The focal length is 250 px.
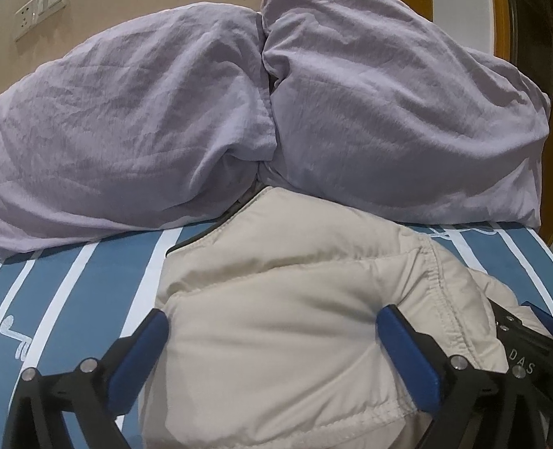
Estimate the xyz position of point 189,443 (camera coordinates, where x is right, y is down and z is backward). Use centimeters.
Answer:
(-3.5, 8.7, -6.8)

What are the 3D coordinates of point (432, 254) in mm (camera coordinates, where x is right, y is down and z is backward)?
(86, 15, -121)

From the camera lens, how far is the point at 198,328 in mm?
101

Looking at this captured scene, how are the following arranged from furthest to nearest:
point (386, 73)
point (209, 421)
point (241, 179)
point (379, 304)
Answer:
point (241, 179) > point (386, 73) > point (379, 304) > point (209, 421)

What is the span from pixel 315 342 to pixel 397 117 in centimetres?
24.7

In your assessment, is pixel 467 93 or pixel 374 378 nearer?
pixel 374 378

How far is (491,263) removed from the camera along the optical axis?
251 mm

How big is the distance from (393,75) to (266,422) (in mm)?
327

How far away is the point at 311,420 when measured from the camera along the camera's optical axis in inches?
3.01

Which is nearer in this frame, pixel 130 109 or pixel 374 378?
pixel 374 378

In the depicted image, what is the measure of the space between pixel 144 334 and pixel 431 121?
0.328m

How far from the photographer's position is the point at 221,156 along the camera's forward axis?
10.93 inches

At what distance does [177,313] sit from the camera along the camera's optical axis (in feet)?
0.351

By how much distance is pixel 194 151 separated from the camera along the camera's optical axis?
275 millimetres

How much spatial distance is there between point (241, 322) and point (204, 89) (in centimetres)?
26.9

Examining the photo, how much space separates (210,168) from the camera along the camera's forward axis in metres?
0.284

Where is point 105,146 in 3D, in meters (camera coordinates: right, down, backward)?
(-0.205, -0.098, -0.246)

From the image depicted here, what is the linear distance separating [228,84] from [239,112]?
0.138 feet

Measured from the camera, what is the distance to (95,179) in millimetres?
256

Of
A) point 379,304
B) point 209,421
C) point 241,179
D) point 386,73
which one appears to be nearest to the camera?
point 209,421

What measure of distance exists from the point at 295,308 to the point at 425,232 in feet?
0.914

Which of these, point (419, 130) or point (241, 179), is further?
point (241, 179)

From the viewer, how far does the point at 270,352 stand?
0.094 meters
